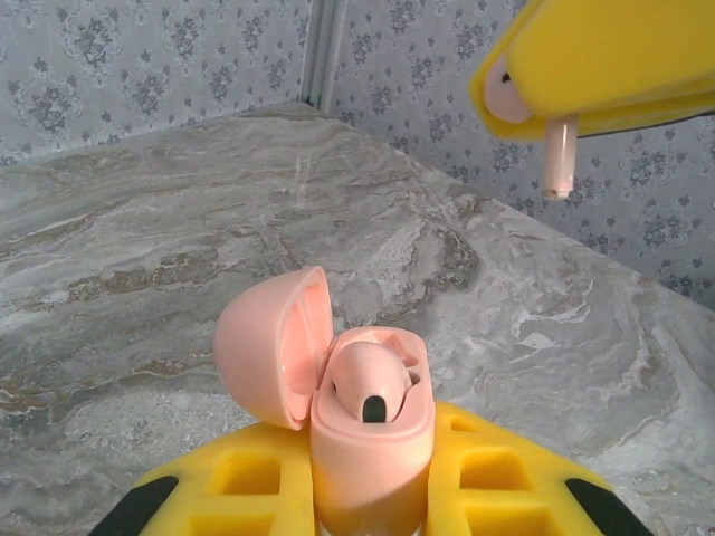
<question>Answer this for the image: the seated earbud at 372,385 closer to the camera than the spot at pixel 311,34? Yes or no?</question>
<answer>yes</answer>
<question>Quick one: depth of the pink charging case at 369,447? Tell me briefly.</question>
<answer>Close to 5.8 cm.</answer>
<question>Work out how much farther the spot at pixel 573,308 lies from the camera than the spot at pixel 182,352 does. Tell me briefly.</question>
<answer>Roughly 14.2 cm farther from the camera.</answer>
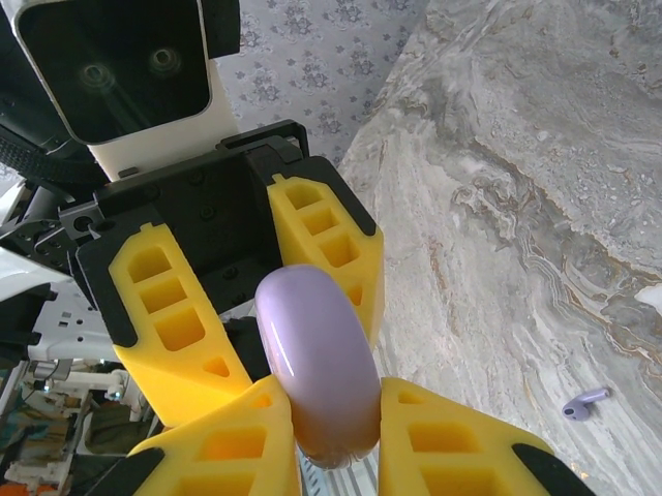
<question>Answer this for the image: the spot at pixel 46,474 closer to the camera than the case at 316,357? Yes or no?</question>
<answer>no</answer>
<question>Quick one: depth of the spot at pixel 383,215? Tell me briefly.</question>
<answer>Close to 55.6 cm.</answer>
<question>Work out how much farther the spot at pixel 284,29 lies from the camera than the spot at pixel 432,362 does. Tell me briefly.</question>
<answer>Roughly 22.9 cm farther from the camera.</answer>
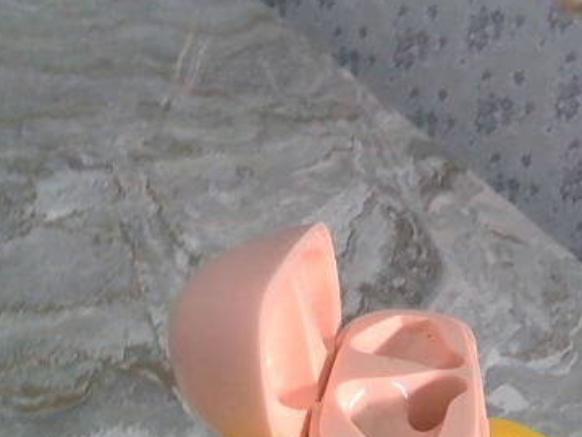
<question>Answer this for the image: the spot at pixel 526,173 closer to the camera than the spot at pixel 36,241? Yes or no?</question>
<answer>no</answer>
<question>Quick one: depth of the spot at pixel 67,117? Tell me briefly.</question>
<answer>Close to 41.9 cm.</answer>
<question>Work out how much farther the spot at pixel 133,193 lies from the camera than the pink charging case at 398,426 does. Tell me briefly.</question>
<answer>Roughly 32.2 cm farther from the camera.</answer>
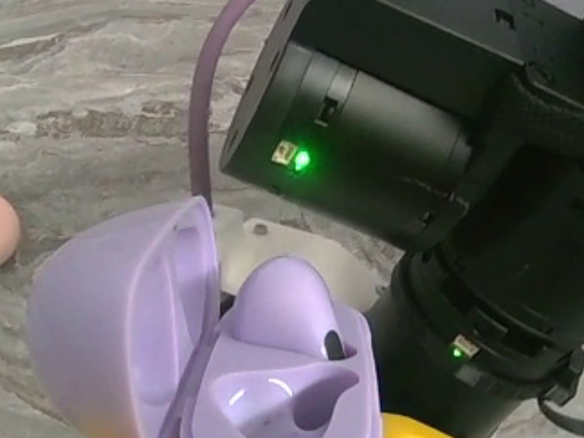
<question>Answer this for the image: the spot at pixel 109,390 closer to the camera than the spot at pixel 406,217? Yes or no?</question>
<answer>yes</answer>
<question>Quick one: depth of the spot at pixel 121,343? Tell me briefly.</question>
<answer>Close to 6.1 cm.</answer>
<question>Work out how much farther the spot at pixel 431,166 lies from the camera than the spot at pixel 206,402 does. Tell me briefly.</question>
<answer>Roughly 10.1 cm farther from the camera.</answer>
